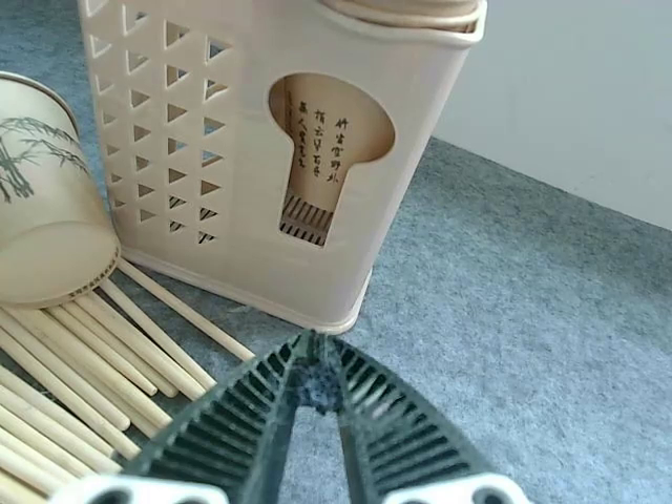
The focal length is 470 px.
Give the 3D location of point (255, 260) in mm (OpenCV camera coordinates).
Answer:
(-46, 4, 232)

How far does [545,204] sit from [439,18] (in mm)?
303

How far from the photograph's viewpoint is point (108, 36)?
174 mm

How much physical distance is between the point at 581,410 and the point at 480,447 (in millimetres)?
72

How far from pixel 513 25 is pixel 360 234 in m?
0.274

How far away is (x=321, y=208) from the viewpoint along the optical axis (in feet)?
0.691

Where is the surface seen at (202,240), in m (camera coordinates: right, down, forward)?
(-0.073, -0.006, 0.236)

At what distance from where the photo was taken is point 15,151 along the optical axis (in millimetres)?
190

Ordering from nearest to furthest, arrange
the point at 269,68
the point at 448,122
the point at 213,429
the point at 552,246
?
the point at 213,429
the point at 269,68
the point at 552,246
the point at 448,122

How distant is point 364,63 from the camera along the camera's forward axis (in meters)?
0.156

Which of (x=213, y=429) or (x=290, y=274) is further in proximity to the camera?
(x=290, y=274)

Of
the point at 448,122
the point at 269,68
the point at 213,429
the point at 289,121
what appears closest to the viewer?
the point at 213,429

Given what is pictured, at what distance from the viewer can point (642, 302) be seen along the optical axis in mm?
345

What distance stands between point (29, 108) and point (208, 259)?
102 millimetres

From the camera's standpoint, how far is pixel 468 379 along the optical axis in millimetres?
254

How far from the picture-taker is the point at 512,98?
409 millimetres

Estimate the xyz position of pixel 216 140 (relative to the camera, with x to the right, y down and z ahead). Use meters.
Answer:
(-0.053, -0.046, 0.192)

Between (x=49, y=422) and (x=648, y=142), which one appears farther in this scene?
(x=648, y=142)

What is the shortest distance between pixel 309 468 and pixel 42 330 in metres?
0.130

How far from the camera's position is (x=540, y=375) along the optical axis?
10.61 inches

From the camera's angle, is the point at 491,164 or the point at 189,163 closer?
the point at 189,163

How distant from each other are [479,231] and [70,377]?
27.6cm

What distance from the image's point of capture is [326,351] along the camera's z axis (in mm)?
115
